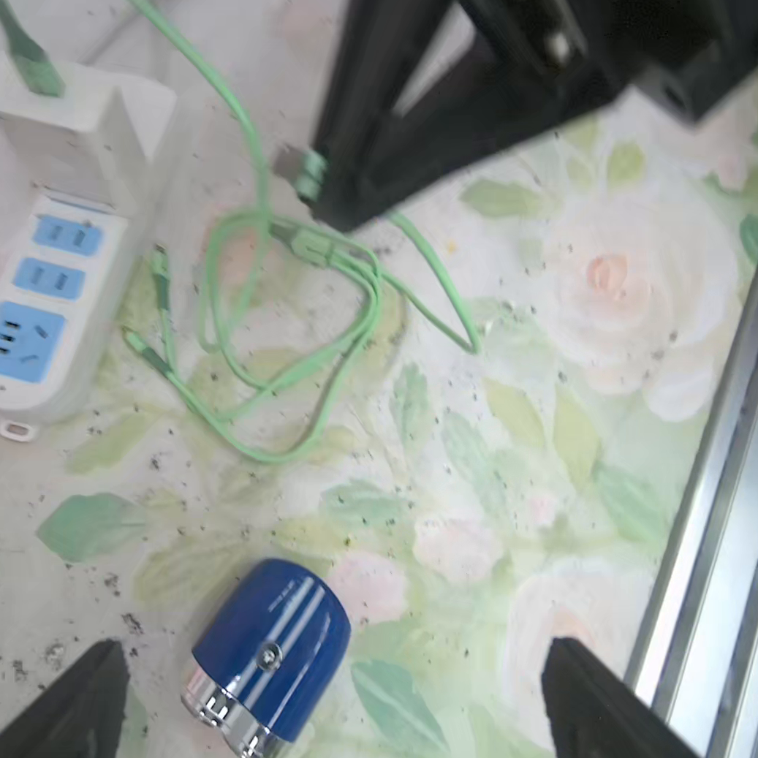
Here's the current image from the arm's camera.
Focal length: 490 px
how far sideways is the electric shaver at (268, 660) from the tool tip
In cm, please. Close to 3.0 cm left.
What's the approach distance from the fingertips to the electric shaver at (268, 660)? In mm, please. Roughly 73 mm.
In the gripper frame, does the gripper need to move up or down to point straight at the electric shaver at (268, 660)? You'd move down.
